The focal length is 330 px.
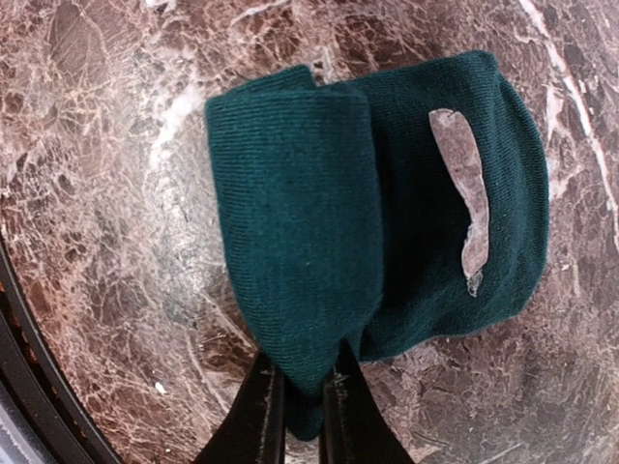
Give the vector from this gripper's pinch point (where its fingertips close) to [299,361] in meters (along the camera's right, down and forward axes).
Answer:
(-0.001, -0.003, -0.014)

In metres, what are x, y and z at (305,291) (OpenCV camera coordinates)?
(0.001, 0.012, 0.066)

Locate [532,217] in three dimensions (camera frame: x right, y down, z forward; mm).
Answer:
(72, -5, 86)

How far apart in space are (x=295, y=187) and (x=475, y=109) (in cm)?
5.1

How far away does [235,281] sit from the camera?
0.068 m

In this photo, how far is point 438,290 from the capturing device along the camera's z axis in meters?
0.081

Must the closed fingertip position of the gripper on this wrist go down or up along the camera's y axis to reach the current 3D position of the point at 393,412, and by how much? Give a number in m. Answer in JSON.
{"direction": "down", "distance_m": 0.036}

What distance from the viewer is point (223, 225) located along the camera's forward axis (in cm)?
6.7

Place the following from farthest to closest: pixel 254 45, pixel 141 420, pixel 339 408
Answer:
1. pixel 141 420
2. pixel 254 45
3. pixel 339 408

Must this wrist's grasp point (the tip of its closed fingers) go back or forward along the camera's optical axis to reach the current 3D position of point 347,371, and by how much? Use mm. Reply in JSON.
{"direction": "back", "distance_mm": 20}

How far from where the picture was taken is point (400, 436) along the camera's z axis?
10.9 centimetres

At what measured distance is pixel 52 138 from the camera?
0.273 ft

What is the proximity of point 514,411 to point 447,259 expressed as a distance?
0.098m

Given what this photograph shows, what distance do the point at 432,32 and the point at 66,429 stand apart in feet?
0.685

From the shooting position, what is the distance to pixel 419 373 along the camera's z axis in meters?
0.104

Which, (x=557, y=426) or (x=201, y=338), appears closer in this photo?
(x=201, y=338)

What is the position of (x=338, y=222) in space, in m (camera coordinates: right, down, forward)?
(0.008, -0.002, 0.064)

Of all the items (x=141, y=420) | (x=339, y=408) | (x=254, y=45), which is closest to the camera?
(x=339, y=408)

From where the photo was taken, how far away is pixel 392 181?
7.8 centimetres

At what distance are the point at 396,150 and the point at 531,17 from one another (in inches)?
3.26

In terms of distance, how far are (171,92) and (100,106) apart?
0.079 feet

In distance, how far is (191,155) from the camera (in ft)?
0.285

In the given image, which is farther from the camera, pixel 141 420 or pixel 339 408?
pixel 141 420

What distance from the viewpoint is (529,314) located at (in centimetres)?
10.2

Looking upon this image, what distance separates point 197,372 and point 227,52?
9.9 cm

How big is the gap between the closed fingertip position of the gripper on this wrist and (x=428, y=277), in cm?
3.7

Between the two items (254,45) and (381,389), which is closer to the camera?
(254,45)
